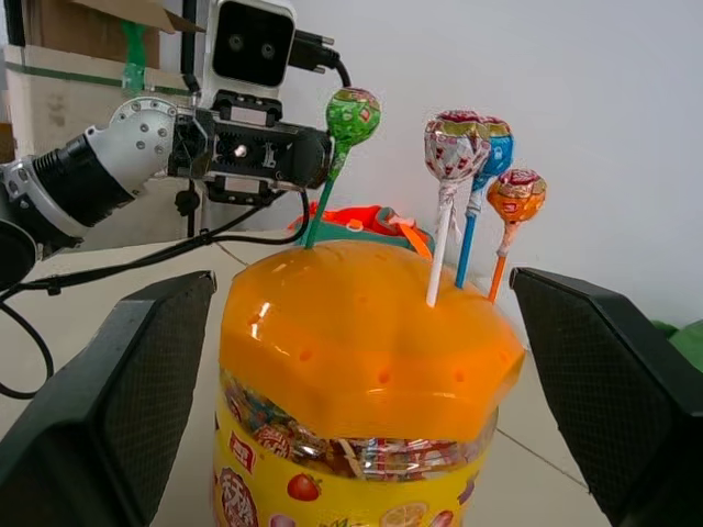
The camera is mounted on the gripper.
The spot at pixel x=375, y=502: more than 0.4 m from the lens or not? no
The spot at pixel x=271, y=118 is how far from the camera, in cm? 23 cm
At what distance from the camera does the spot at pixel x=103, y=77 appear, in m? 1.02 m
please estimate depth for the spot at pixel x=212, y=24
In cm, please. 22 cm
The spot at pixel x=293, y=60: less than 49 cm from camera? yes
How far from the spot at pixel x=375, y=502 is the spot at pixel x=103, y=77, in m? 1.16 m
